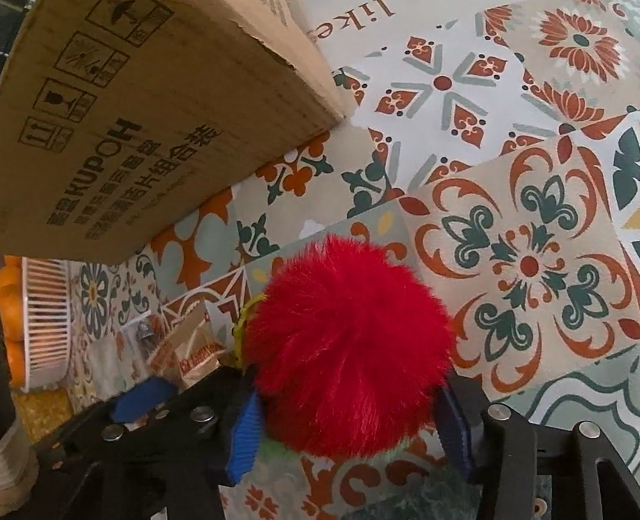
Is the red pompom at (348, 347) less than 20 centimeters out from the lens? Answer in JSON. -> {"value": true}
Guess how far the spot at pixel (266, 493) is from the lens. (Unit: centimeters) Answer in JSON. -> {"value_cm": 16.3}
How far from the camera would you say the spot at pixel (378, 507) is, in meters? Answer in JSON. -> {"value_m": 0.107}
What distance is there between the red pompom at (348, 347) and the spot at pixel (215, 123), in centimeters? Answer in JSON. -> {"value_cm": 10.9}
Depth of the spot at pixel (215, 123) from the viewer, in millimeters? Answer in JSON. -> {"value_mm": 128}
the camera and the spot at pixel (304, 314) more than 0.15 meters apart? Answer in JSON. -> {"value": false}
